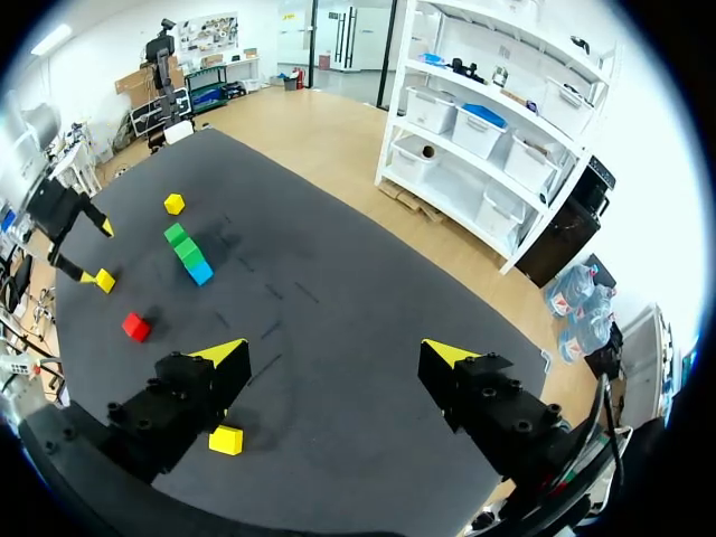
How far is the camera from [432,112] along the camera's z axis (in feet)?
3.51

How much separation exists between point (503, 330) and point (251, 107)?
11.581 ft

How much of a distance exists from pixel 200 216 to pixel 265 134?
83.32 inches

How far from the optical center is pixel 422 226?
145.9 centimetres

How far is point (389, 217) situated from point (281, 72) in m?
4.13

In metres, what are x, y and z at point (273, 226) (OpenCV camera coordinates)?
(-0.121, -0.060, 0.395)

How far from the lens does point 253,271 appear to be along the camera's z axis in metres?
0.34

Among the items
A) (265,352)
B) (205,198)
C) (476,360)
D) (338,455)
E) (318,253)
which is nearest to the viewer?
(476,360)

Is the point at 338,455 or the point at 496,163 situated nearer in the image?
the point at 338,455

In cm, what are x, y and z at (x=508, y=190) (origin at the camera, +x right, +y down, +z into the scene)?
(109.2, -46.7, 124.2)

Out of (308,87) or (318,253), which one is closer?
(318,253)

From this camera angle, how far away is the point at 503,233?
1.21m

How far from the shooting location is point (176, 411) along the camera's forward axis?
0.05 metres

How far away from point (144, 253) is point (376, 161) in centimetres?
189.0

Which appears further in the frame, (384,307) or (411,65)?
(411,65)

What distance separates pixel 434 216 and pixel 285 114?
7.219 ft

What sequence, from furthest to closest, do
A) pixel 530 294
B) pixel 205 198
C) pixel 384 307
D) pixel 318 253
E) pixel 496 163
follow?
pixel 530 294 → pixel 496 163 → pixel 205 198 → pixel 318 253 → pixel 384 307

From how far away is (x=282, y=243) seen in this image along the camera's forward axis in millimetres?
374

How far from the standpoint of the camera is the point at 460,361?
0.07 meters

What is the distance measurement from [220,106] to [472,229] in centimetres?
362.4

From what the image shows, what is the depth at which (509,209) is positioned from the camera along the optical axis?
1154 millimetres

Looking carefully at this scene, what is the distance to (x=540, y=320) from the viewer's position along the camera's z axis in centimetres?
109.1

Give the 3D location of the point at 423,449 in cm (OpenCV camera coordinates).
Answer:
(9.7, 22.9, 20.7)
